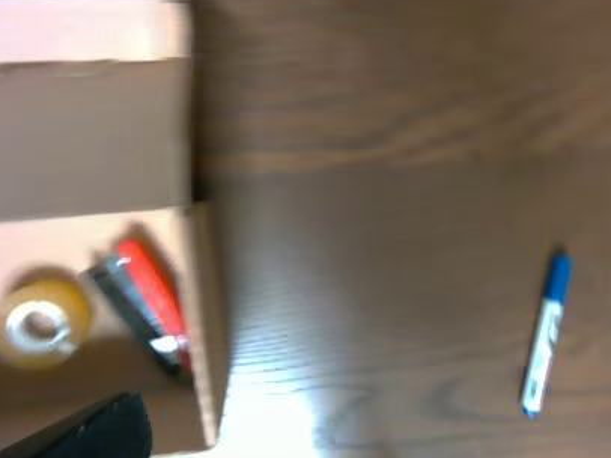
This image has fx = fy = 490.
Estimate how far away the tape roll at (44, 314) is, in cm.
32.9
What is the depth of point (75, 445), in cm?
7.4
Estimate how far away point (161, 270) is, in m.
0.344
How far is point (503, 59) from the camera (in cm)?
37.4
